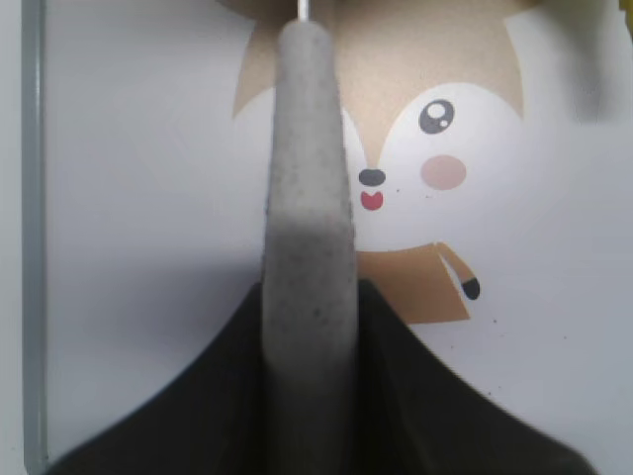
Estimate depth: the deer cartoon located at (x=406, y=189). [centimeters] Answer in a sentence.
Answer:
The deer cartoon located at (x=406, y=189) sits 15.2 centimetres from the camera.
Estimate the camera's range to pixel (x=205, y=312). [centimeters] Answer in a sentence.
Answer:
Pixel (x=205, y=312) is at a depth of 16.0 centimetres.
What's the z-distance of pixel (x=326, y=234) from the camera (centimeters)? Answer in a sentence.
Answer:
The camera sees pixel (x=326, y=234) at a depth of 9.3 centimetres.
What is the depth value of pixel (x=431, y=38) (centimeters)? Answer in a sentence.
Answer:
From the lens, pixel (x=431, y=38) is about 14.9 centimetres away.
